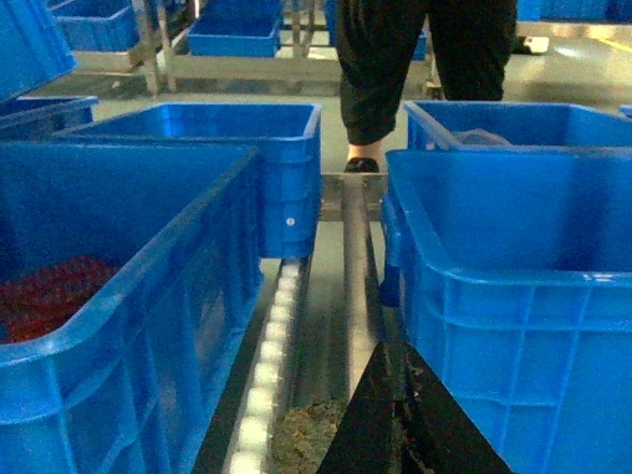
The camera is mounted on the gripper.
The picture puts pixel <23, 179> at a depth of 0.618 metres.
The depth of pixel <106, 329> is 0.230 metres.
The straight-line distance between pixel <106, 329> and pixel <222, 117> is 0.834 metres.
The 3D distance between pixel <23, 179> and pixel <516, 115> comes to 0.832 metres.
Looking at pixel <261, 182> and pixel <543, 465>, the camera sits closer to pixel <543, 465>.
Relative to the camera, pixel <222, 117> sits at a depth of 1.012 metres.
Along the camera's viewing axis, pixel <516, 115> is 0.964 metres out.
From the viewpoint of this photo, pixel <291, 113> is 0.992 metres away.
